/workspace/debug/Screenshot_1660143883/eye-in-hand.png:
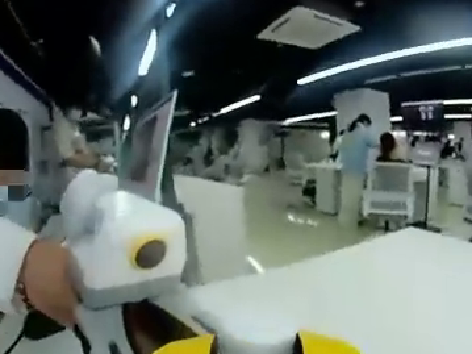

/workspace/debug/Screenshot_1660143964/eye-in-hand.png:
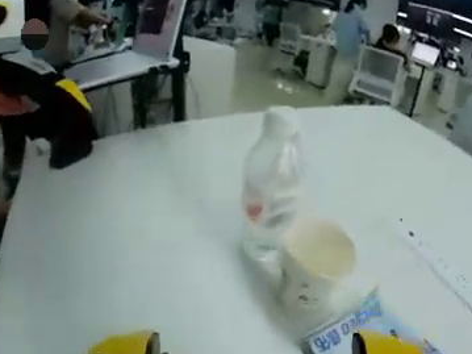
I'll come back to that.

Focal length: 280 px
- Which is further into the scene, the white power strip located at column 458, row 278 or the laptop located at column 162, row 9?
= laptop
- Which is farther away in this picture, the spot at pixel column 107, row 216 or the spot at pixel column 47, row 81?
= spot at pixel column 107, row 216
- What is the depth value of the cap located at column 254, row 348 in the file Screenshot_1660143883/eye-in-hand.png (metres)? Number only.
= 0.090
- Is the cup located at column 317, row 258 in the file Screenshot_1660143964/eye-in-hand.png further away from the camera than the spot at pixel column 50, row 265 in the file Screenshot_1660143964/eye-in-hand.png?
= no
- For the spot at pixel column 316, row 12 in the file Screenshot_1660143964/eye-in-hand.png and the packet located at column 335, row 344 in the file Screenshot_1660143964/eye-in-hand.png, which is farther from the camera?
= spot at pixel column 316, row 12 in the file Screenshot_1660143964/eye-in-hand.png
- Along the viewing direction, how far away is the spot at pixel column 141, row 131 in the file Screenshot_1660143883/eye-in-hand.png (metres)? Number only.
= 0.699
